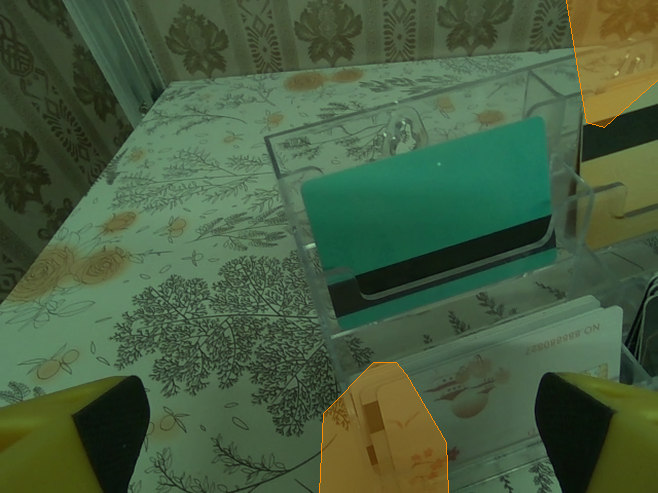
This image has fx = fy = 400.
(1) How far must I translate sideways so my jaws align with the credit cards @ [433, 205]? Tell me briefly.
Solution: 0.030 m to the right or so.
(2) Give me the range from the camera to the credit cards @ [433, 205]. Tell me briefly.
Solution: Maybe 0.129 m.
